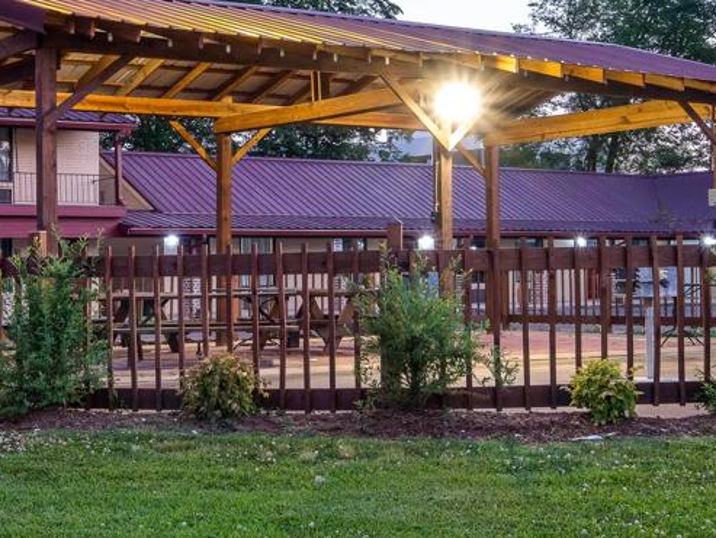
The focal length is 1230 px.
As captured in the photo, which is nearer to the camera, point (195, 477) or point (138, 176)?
point (195, 477)

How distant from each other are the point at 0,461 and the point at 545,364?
7.35m

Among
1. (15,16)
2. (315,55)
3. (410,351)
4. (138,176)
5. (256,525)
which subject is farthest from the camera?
(138,176)

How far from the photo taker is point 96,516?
20.0 feet

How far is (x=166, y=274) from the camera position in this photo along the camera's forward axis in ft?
32.3

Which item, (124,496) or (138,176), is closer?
(124,496)

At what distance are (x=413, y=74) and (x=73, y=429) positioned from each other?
5876 mm

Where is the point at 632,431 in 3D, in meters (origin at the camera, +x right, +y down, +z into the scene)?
(1.85, 1.09, 8.52)

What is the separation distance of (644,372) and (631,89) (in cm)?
375

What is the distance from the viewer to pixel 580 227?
112 ft

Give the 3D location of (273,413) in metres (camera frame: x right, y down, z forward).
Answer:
(-0.63, 1.08, 9.21)

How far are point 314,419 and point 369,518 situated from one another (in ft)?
10.2

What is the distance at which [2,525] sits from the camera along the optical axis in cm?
592

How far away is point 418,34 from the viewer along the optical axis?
15.3 m

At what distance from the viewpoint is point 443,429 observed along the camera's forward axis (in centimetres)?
855

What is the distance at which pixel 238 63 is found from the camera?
1167 centimetres

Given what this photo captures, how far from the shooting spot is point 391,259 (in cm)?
904

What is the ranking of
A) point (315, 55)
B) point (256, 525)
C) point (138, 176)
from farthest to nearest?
point (138, 176) → point (315, 55) → point (256, 525)

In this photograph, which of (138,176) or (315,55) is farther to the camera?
(138,176)

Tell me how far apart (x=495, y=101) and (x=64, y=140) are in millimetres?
14796

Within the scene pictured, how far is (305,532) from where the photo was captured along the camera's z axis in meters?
5.70

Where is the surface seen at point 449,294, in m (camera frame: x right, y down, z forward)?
(0.65, 0.18, 8.87)

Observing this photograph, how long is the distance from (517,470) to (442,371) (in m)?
1.75
